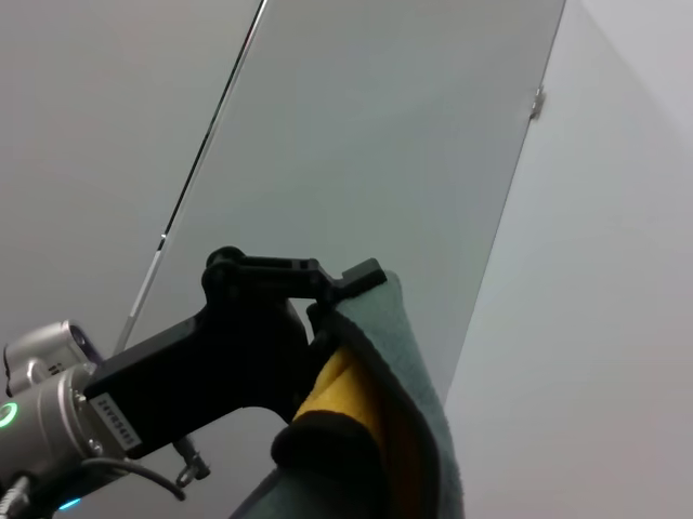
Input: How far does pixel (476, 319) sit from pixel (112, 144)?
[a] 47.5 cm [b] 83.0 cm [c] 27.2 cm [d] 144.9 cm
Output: a
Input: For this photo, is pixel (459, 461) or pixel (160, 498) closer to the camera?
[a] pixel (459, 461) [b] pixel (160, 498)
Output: b
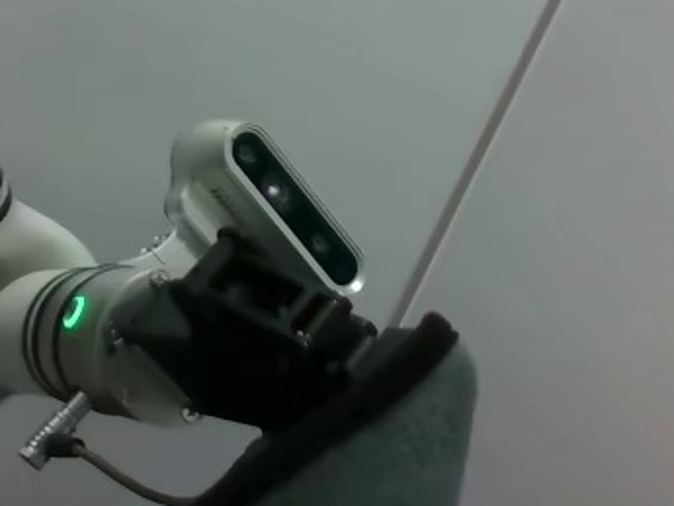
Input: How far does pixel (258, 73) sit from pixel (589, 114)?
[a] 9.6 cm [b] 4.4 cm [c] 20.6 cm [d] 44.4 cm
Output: c
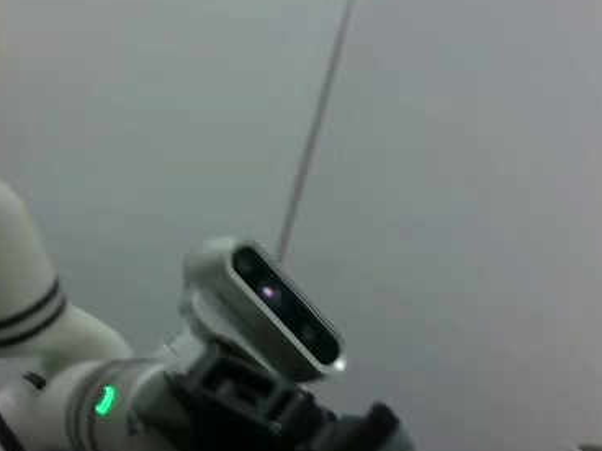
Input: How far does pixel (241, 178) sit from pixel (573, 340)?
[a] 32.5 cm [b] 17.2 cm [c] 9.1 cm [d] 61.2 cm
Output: a
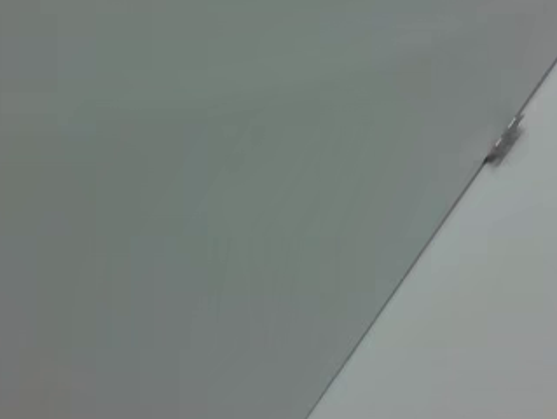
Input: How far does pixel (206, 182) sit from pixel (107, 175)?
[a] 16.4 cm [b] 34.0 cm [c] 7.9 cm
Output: c
